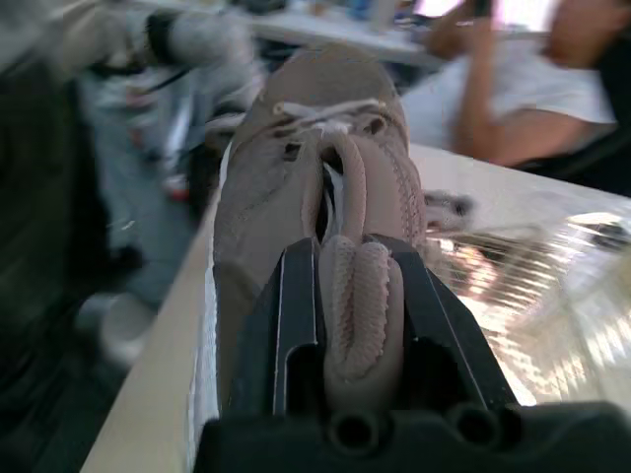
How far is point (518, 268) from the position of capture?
35.9 cm

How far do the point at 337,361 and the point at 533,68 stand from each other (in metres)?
1.140

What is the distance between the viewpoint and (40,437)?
0.403 meters

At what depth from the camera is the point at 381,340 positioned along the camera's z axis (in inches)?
2.46

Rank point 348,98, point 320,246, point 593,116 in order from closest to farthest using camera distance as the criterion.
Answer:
point 320,246, point 348,98, point 593,116

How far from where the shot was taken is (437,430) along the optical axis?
0.049 meters

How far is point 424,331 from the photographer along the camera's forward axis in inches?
2.39

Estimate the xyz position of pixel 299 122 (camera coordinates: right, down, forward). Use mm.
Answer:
(-7, -48, 160)

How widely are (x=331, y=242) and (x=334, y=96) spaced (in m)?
0.111

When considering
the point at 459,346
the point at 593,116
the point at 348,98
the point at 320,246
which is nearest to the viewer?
the point at 459,346

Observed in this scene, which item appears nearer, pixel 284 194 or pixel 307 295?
pixel 307 295

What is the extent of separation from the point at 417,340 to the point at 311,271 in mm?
24

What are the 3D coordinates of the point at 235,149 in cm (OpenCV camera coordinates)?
(-3.7, -4.0, 17.3)

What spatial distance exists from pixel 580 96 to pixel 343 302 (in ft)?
3.556

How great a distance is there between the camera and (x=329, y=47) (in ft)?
0.639

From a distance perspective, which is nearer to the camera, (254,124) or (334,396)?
(334,396)

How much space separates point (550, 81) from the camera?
916mm

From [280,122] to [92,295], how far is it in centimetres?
47.2

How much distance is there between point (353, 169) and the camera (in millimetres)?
102

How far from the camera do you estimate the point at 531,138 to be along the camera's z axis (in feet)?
2.969

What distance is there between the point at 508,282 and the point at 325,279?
1.179 ft

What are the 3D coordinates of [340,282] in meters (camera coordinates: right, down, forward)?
(0.004, 0.008, 0.068)

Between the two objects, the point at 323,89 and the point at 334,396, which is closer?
the point at 334,396
